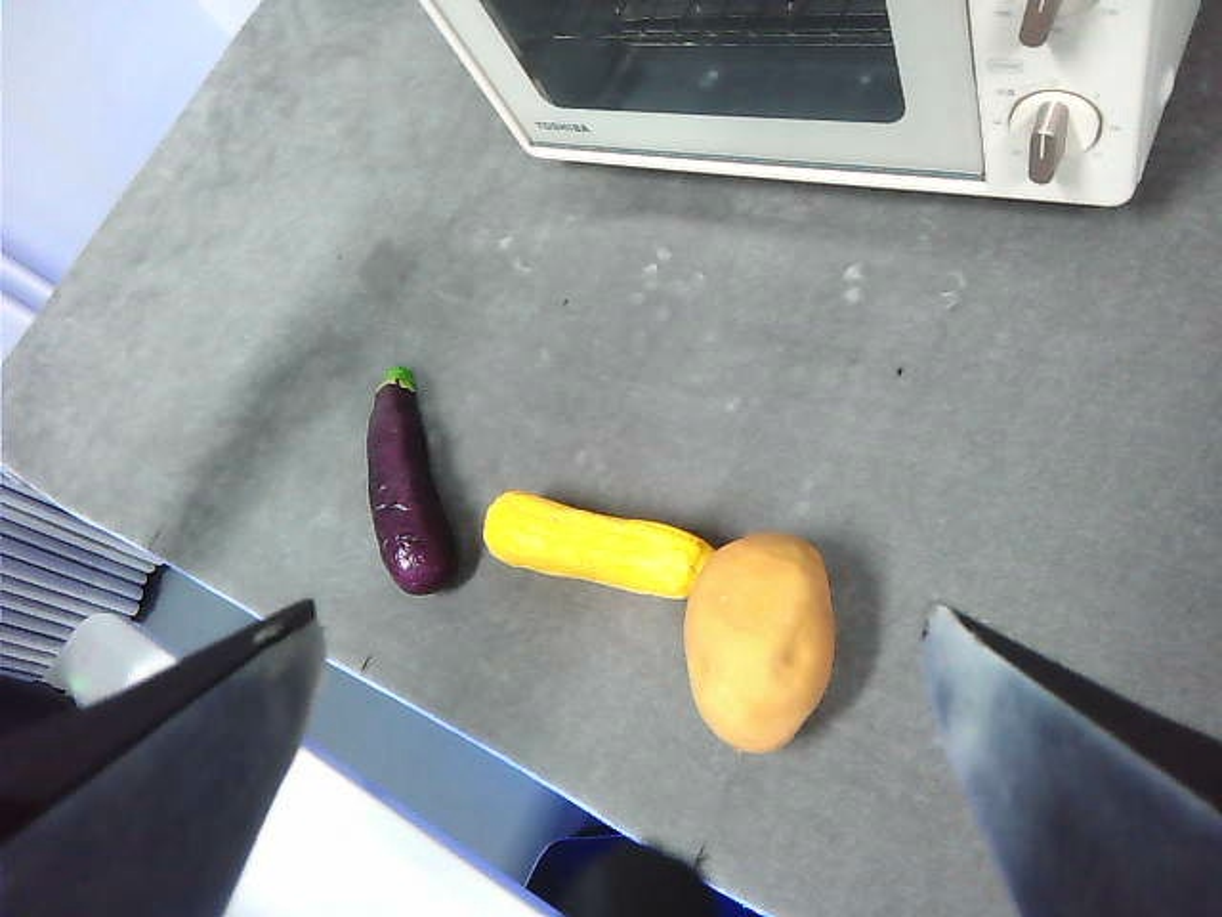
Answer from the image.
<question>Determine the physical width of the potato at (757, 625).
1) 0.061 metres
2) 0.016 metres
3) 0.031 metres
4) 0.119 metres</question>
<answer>1</answer>
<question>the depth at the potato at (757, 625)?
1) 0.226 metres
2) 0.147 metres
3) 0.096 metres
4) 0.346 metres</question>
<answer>4</answer>
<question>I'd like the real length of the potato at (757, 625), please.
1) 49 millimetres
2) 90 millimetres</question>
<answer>2</answer>
